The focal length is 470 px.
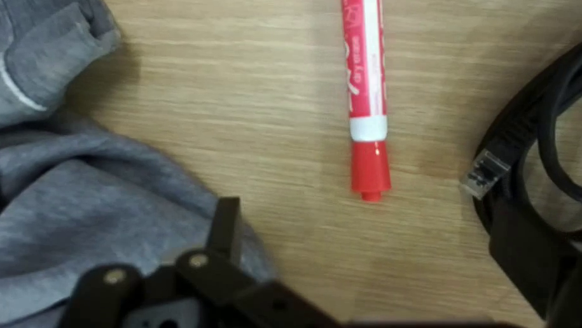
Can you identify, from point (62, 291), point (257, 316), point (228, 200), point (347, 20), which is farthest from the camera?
point (347, 20)

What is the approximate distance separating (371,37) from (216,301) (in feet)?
0.481

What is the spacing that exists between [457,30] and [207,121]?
0.126 m

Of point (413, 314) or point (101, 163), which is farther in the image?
point (413, 314)

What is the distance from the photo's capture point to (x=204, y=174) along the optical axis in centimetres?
23.6

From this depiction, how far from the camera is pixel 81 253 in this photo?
180 millimetres

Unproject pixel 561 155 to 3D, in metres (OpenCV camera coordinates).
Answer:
(0.123, -0.004, 0.217)

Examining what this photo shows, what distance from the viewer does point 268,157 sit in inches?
9.12

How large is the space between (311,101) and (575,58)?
0.109m

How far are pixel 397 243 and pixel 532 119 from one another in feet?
0.268

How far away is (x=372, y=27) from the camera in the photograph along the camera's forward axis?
20.5cm

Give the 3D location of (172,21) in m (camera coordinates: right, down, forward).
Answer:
(-0.059, -0.071, 0.230)

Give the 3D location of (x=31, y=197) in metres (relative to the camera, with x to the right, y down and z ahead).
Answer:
(-0.101, 0.013, 0.180)

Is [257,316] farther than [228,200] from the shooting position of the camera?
No

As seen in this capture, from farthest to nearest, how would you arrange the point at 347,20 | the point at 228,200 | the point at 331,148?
the point at 331,148, the point at 347,20, the point at 228,200

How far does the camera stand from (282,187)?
0.762ft

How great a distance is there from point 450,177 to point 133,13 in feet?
0.574

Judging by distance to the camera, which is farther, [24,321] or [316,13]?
[316,13]

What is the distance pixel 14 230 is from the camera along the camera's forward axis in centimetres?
17.7

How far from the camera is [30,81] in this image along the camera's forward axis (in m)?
0.192

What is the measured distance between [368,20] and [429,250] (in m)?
0.112

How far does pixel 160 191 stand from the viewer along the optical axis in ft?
0.707

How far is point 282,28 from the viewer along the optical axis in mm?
225
